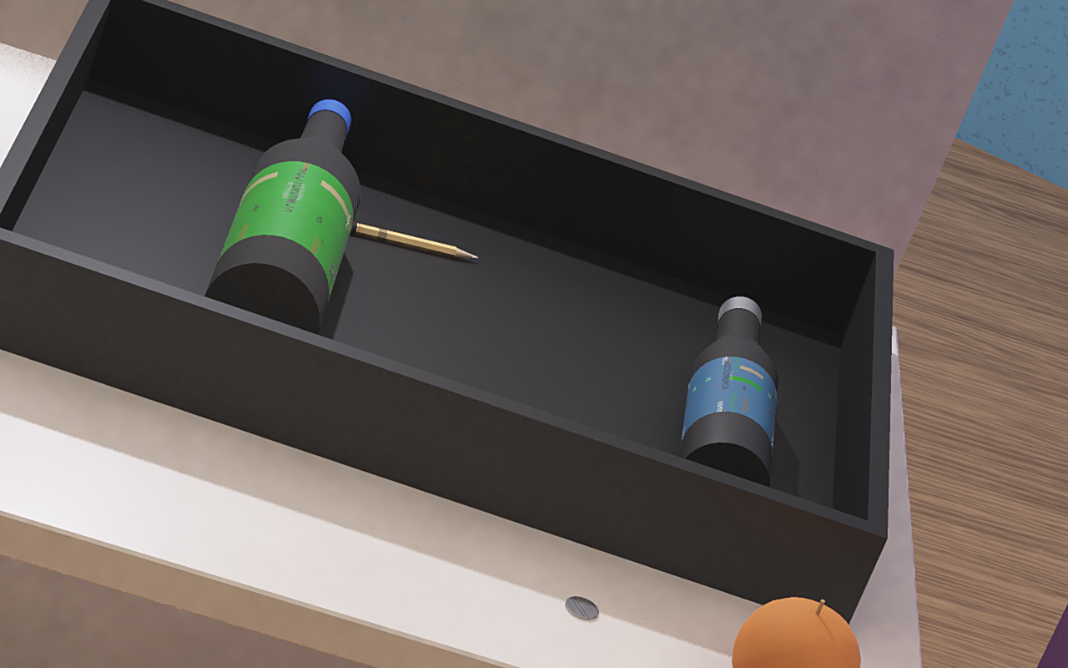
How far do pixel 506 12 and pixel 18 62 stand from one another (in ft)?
1.21

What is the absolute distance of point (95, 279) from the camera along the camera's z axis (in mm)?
2210

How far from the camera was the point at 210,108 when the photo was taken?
8.458ft

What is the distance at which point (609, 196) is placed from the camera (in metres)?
2.58

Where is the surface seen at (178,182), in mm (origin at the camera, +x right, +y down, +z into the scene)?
(-246, -105, 2489)

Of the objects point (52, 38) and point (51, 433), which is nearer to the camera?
point (51, 433)

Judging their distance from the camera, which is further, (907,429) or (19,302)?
(907,429)

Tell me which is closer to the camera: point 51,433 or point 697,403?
point 51,433

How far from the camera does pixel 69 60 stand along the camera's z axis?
7.974 ft

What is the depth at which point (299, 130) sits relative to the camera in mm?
2579

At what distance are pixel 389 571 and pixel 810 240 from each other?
21.36 inches

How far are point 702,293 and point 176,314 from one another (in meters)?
0.51

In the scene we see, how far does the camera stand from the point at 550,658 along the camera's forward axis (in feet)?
7.04

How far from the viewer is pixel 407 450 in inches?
88.42

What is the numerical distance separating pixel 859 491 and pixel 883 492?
0.03m

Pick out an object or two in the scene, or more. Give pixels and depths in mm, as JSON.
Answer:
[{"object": "coin", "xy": [581, 608], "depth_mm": 2200}]

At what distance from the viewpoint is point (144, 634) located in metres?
2.98

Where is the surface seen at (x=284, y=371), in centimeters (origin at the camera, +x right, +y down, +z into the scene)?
(-15.4, 2.3, 222.8)
